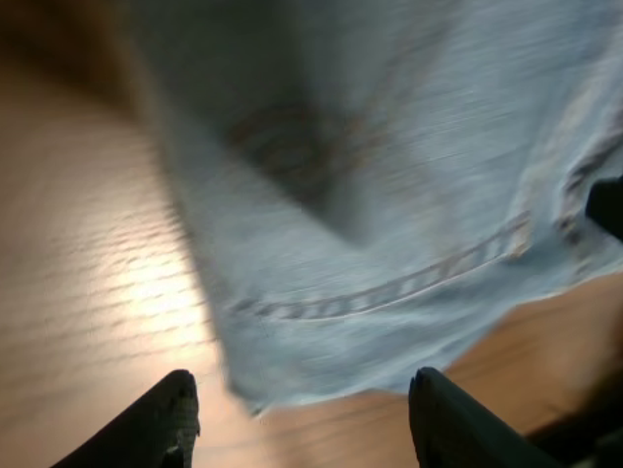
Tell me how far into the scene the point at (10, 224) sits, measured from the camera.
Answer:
approx. 14.0 centimeters
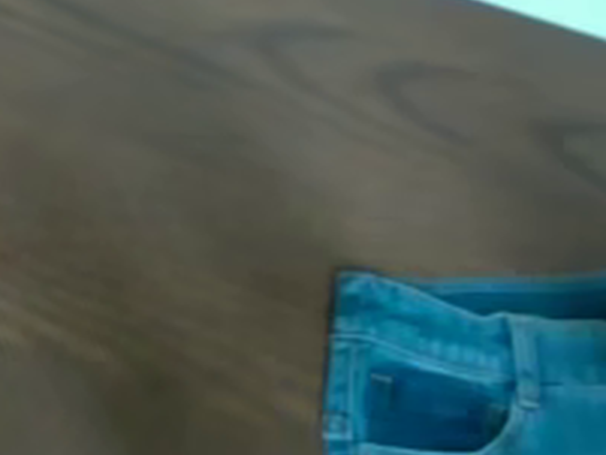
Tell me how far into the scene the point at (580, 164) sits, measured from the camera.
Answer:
approx. 65.3 centimeters
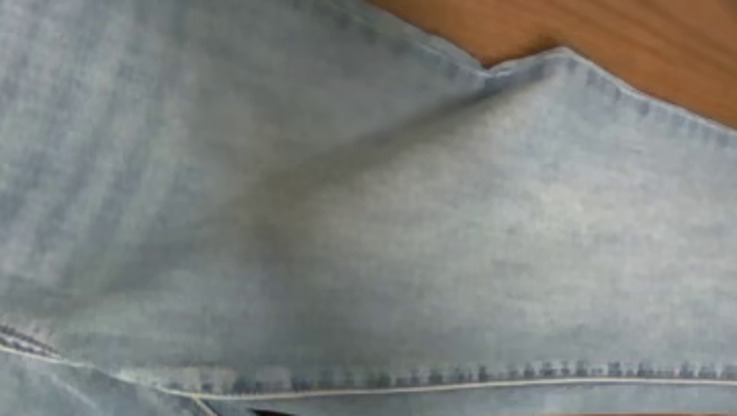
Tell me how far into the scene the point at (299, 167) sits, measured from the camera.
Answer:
approx. 34.7 centimeters
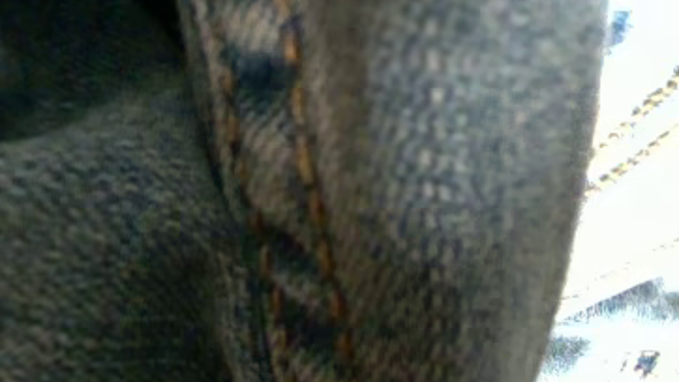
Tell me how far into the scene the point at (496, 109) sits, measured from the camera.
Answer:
approx. 5.5 centimeters
